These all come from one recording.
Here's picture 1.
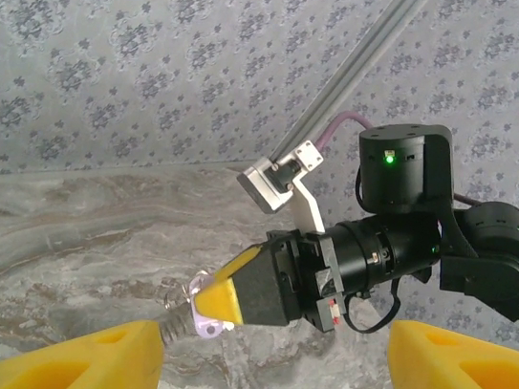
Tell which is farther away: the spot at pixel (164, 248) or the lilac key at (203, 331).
spot at pixel (164, 248)
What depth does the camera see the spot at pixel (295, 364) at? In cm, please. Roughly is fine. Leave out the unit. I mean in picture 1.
57
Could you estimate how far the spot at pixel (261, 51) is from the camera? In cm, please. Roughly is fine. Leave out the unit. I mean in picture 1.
64
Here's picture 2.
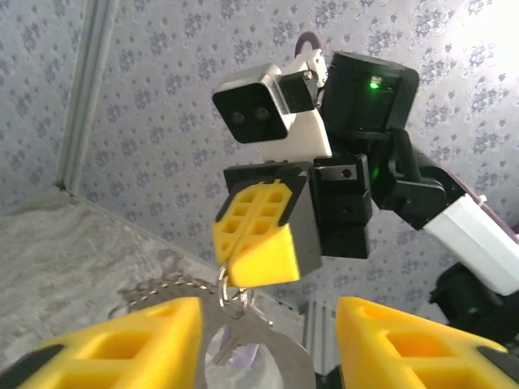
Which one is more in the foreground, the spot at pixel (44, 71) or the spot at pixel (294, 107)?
spot at pixel (294, 107)
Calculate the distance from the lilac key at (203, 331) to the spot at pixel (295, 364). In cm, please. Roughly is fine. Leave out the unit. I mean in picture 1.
35
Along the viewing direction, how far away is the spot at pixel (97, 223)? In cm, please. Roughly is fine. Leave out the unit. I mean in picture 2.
76
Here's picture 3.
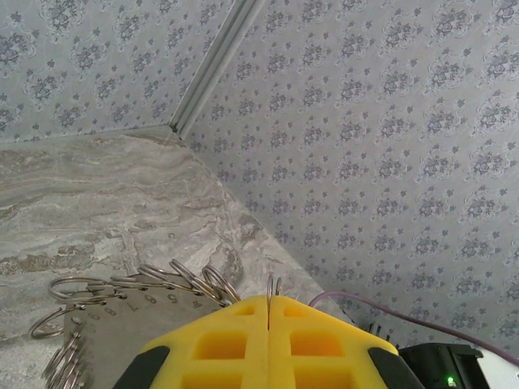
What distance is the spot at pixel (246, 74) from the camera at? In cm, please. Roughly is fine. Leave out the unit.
77
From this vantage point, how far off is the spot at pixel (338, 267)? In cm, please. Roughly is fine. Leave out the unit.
79
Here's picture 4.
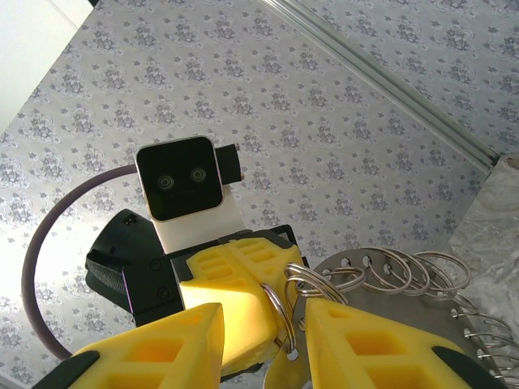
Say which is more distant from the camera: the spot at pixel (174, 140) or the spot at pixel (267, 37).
spot at pixel (267, 37)
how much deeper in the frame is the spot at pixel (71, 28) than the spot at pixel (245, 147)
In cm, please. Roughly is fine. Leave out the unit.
154
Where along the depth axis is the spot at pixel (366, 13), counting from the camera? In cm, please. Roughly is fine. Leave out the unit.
61
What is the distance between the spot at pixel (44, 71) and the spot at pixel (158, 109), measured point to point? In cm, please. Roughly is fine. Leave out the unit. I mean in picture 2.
22
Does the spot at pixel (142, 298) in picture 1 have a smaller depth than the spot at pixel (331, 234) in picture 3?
yes
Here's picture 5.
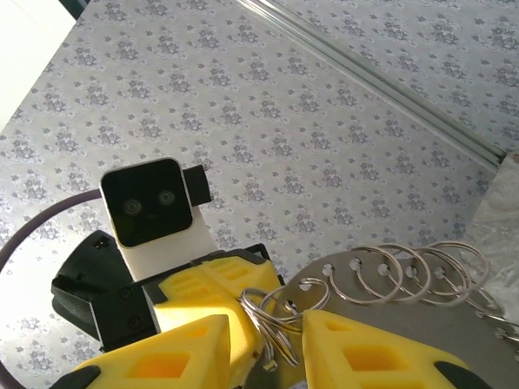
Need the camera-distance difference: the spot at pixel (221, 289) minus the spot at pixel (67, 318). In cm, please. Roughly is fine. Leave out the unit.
-12
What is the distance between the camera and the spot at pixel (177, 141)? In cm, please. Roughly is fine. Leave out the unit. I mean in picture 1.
70
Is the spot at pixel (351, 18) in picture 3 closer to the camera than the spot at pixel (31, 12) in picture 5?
yes
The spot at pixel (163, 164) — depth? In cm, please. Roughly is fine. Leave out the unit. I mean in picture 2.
79
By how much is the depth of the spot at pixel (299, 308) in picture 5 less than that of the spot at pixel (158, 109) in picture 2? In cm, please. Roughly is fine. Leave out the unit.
61
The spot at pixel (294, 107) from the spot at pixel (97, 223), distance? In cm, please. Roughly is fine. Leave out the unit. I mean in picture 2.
71
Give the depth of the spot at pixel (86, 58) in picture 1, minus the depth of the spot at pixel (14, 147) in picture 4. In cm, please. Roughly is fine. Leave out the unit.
-19
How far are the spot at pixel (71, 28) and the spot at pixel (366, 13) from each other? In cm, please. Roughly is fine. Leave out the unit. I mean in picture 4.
243
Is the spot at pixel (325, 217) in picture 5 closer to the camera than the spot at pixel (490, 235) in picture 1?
no
